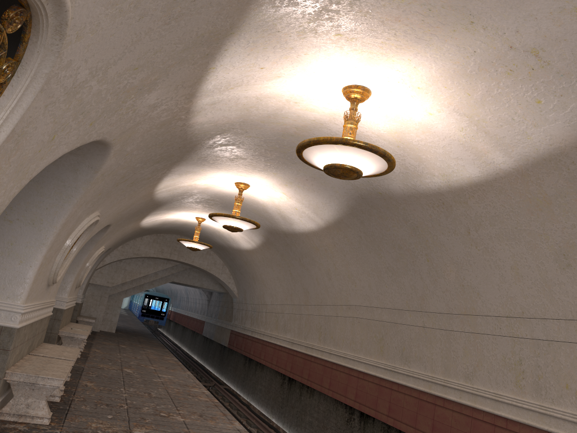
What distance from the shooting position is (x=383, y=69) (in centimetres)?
466

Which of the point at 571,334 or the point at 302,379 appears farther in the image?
the point at 302,379

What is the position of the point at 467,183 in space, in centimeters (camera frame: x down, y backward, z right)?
(-38, -579, 207)

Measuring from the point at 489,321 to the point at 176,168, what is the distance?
508 centimetres

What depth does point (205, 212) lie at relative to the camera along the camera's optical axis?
43.2 ft

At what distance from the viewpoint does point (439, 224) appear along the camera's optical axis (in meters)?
6.72

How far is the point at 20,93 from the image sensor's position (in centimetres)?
214

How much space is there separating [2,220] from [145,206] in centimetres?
535

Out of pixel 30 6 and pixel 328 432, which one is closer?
pixel 30 6

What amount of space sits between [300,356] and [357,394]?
3219mm

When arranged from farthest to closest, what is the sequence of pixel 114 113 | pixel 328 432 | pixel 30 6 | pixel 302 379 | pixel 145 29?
pixel 302 379 > pixel 328 432 > pixel 114 113 > pixel 145 29 > pixel 30 6

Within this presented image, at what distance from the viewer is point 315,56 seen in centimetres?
449

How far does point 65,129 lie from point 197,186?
6.72 m

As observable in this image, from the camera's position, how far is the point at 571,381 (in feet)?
17.2

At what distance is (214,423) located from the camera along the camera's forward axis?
7.21 m

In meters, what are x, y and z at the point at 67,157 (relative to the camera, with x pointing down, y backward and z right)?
(-0.60, -5.04, -2.23)

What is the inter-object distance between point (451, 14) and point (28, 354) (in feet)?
22.2

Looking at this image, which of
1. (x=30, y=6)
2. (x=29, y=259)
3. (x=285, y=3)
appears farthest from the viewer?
(x=29, y=259)

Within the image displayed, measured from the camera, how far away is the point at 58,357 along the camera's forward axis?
23.5ft

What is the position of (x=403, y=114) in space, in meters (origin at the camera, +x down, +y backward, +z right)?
(-1.10, -5.38, 1.23)

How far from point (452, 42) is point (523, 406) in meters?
4.19

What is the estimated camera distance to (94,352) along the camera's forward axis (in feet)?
40.9

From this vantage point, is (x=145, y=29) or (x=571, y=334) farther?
(x=571, y=334)
